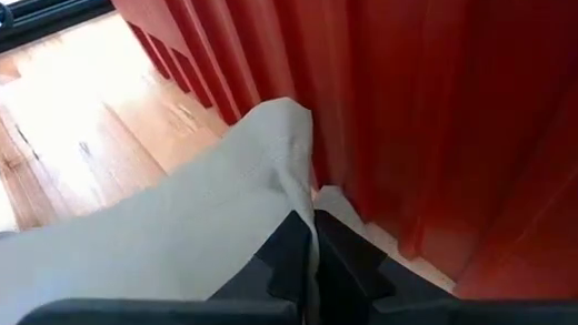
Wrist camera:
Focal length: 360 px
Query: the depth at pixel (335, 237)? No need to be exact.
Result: Roughly 8 cm from the viewpoint.
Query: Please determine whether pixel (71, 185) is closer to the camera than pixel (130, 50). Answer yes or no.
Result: yes
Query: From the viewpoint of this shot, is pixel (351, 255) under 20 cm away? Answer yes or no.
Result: yes
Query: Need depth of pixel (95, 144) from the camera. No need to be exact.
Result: It's roughly 29 cm from the lens.
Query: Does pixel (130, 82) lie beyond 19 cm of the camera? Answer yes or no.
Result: yes
